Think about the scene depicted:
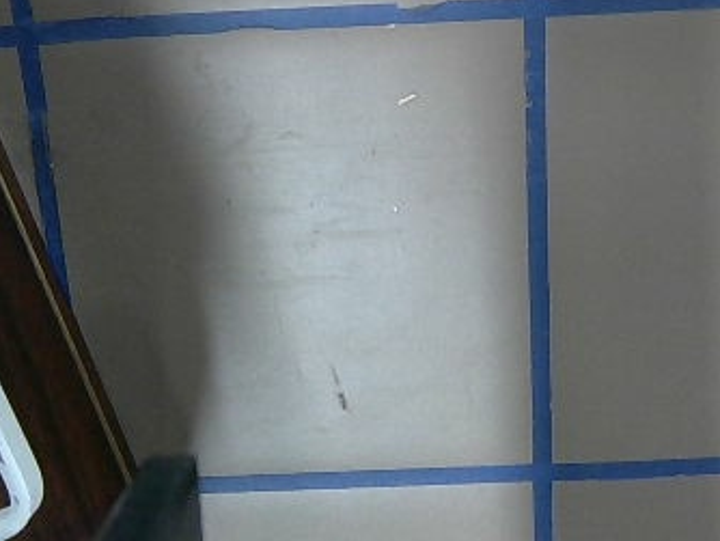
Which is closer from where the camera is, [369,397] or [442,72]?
[442,72]

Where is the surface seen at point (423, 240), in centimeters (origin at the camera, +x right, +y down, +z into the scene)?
(3.1, -1.5, 49.0)

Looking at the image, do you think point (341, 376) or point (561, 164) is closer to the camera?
point (561, 164)

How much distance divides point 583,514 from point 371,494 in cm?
11.1

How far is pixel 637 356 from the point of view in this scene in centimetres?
49.7

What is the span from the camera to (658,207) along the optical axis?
0.475 meters

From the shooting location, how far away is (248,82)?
1.558 feet

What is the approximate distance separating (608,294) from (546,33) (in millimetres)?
131

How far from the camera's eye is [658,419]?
506 mm

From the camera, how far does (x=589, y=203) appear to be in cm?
47.7

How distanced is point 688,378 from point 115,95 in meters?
0.312

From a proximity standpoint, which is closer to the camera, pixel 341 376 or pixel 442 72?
pixel 442 72

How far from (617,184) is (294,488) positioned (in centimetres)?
22.9

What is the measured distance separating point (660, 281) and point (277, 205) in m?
0.190

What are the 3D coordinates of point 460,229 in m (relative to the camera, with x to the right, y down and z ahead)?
(0.049, -0.020, 0.487)

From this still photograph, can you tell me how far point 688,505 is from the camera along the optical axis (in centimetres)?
51.8

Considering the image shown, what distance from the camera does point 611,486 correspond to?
51.9cm

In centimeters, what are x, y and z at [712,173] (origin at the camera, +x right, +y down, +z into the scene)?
(16.7, -4.6, 46.7)

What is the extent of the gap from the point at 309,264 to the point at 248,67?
0.099 meters

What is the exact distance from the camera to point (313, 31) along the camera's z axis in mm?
465

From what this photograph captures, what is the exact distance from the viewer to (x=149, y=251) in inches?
19.78
